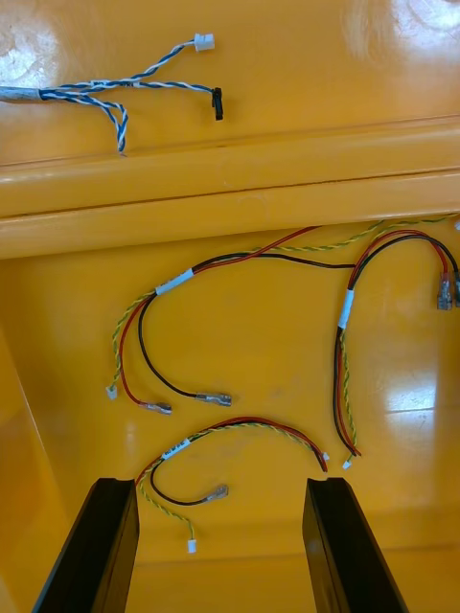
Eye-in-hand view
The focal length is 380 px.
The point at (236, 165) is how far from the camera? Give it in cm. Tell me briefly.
Estimated at 13.2 centimeters.

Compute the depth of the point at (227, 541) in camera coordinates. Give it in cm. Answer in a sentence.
I'd say 29.1 centimeters.

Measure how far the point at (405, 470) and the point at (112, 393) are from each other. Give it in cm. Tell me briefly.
About 21.1 centimeters.

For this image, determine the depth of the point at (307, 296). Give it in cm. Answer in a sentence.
It's about 21.7 centimeters away.

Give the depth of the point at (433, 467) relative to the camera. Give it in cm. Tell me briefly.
26.6 centimeters from the camera.

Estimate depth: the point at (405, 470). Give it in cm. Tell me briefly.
Somewhere near 26.6 centimeters.

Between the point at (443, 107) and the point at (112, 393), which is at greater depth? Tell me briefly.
The point at (112, 393).

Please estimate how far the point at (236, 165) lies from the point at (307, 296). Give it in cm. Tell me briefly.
Approximately 10.5 centimeters.

